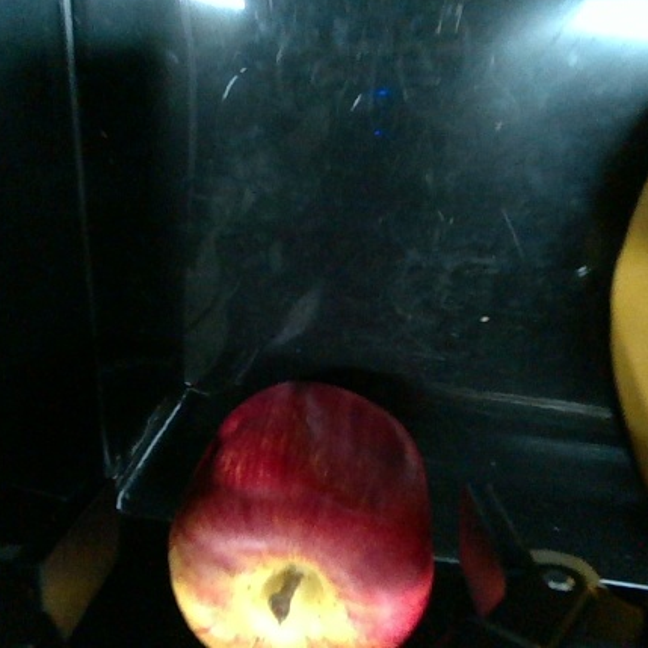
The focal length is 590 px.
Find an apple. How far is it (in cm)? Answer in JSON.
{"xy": [301, 530], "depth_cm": 12.9}
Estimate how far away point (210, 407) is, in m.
0.198
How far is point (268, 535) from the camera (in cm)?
12.9
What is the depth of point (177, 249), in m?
0.179
